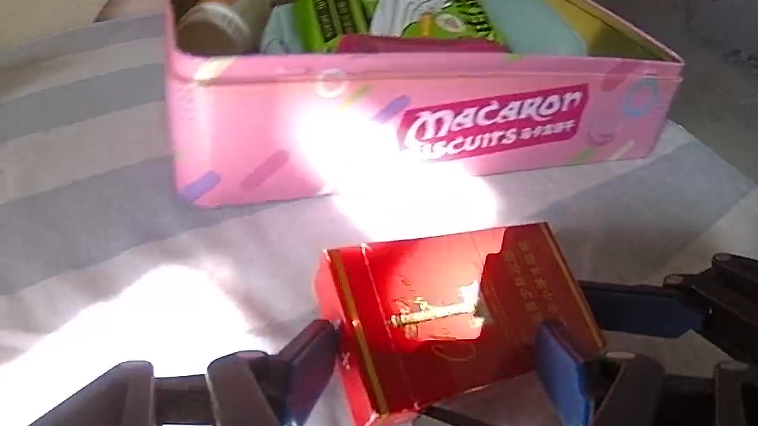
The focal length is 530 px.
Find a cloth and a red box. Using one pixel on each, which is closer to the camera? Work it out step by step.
Cloth: at (45, 253), depth ≈ 17.7 cm
Red box: at (420, 342), depth ≈ 14.7 cm
Depths: 14.7 < 17.7
Closer to the camera: red box
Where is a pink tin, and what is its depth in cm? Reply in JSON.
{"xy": [261, 126], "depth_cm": 20.4}
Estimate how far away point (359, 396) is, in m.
0.141
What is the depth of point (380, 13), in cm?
29.9
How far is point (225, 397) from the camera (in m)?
0.083
